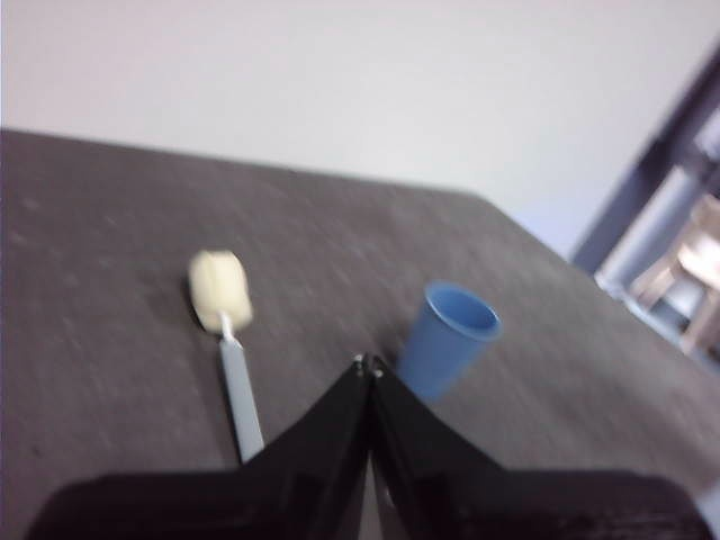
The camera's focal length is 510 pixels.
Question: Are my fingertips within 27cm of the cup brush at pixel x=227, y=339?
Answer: No

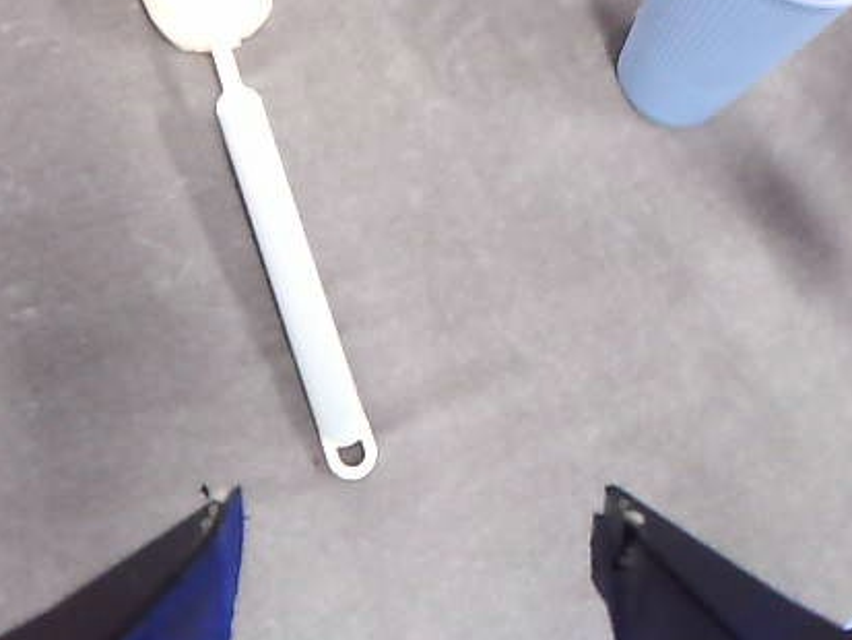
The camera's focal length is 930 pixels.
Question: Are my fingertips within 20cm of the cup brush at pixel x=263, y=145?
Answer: No

